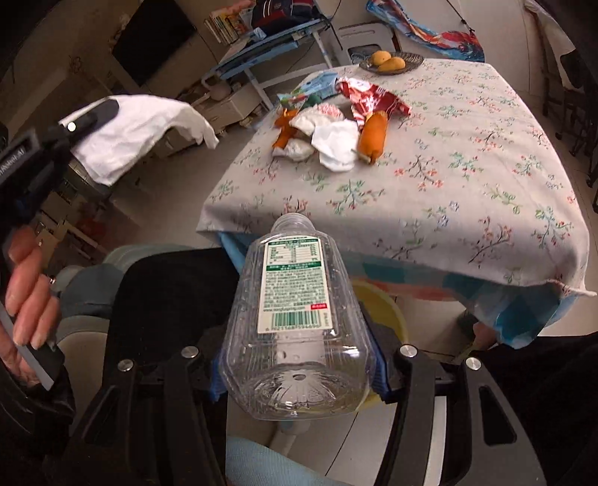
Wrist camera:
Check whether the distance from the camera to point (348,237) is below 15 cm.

Nope

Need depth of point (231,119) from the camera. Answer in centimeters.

Approximately 150.8 cm

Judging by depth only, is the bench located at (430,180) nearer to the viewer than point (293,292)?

Nope

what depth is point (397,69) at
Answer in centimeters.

Approximately 31.0 cm

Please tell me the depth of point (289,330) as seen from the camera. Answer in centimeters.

Approximately 7.5 cm

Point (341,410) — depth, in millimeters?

Approximately 74 mm

